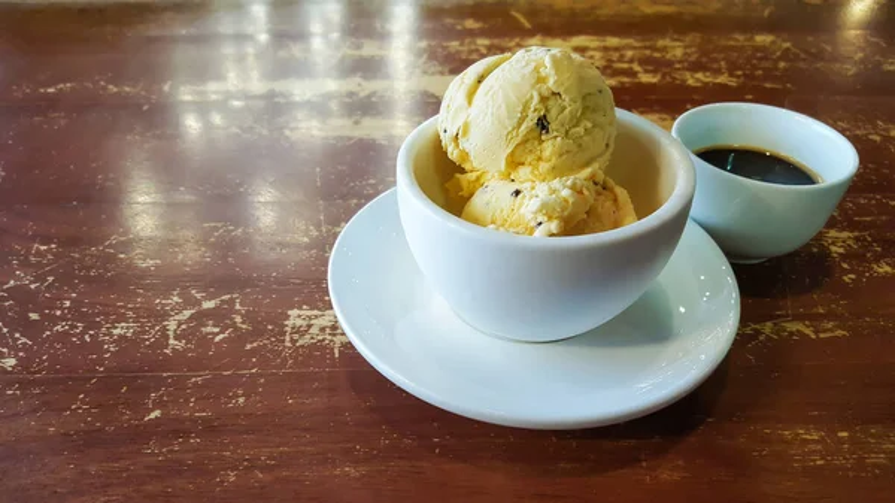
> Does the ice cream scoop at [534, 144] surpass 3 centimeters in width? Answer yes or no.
Yes.
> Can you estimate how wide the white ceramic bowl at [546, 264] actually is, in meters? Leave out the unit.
0.090
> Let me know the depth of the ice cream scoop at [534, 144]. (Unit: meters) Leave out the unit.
0.382
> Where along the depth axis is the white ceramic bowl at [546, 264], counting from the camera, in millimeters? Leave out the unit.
346
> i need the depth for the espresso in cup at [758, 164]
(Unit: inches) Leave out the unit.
18.1
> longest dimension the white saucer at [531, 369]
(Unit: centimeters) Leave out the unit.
13.4
